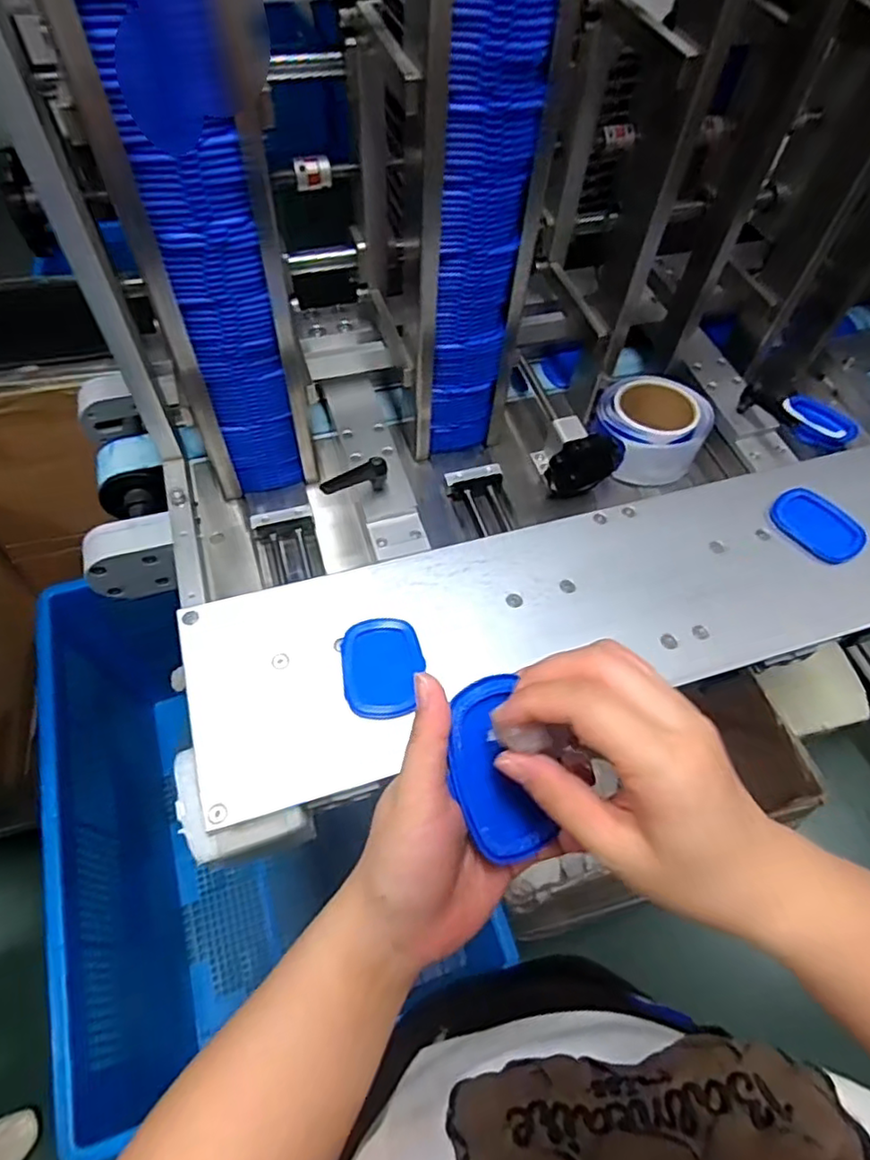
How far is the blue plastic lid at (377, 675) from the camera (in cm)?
49.6
